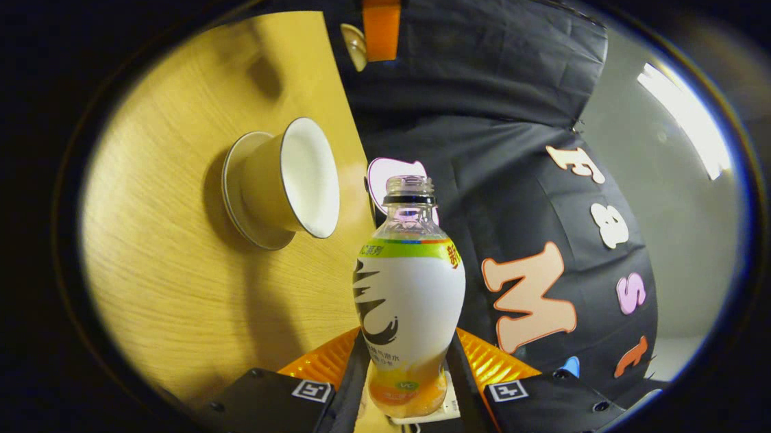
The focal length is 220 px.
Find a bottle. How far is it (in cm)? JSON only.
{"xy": [408, 277], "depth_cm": 8.2}
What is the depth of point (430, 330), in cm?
8.7
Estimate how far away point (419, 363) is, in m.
0.090
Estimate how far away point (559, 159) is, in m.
0.779
